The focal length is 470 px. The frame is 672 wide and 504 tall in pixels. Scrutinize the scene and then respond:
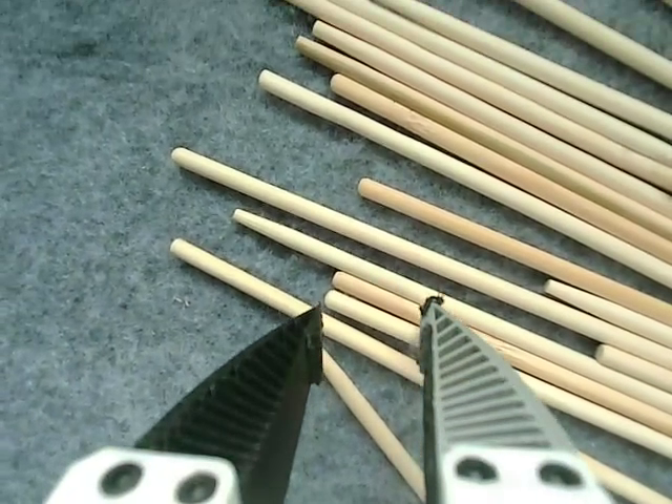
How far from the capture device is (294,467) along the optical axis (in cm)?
14.7

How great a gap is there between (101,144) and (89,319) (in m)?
0.058

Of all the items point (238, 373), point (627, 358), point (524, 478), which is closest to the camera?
point (524, 478)

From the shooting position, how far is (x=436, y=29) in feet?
0.461

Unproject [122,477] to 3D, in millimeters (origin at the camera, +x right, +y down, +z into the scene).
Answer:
(-34, 35, 75)

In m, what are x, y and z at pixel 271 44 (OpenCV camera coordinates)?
(-0.020, -0.066, 0.150)

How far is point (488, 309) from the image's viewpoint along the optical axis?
0.142m

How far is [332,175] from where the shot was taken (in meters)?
0.147

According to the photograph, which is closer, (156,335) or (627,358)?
(627,358)

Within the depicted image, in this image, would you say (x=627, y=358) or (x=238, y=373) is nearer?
(x=238, y=373)

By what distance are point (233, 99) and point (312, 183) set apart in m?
0.037

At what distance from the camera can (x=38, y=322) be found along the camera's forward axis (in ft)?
0.519

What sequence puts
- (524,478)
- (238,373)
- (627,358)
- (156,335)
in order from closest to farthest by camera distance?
(524,478)
(238,373)
(627,358)
(156,335)

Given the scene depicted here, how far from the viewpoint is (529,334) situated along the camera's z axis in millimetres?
136

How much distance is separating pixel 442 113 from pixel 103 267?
0.118m

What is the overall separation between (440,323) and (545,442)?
0.137 ft

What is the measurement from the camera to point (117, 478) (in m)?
0.075

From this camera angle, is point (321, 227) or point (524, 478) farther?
point (321, 227)

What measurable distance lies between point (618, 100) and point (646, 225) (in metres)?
0.036

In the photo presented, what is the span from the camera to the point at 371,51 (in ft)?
0.466

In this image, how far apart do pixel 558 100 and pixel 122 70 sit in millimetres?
136

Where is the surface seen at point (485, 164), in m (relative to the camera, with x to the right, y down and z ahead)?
(0.044, -0.026, 0.139)

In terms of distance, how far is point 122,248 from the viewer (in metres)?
0.155
